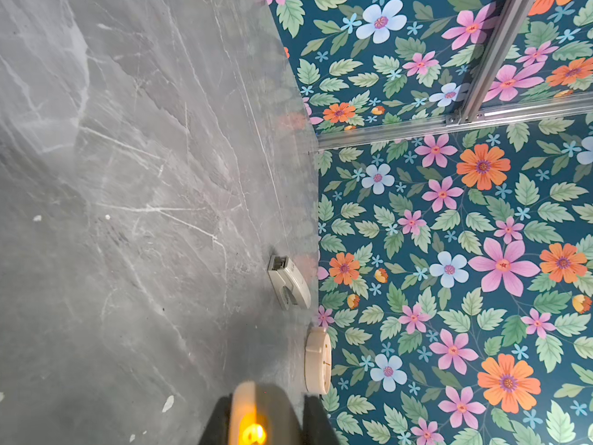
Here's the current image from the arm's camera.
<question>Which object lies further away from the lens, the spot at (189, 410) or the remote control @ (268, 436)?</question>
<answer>spot at (189, 410)</answer>
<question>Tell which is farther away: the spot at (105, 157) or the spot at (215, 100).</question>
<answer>spot at (215, 100)</answer>
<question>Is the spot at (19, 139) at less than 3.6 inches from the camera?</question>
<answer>no</answer>
